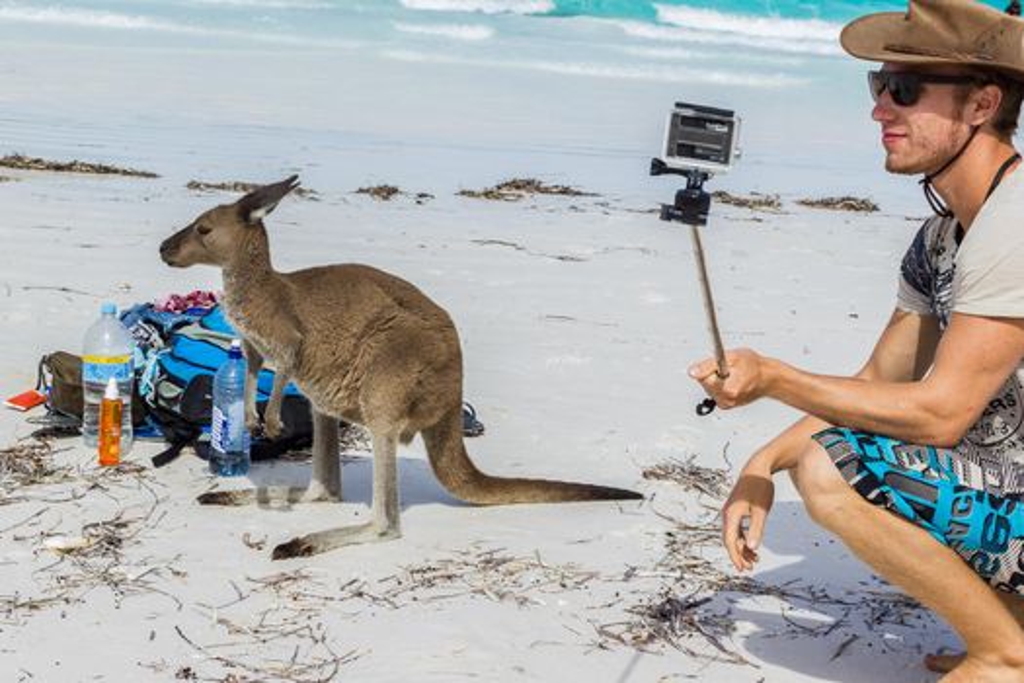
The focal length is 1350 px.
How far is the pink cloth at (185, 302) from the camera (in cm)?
436.3
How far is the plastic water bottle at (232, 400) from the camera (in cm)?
364.6
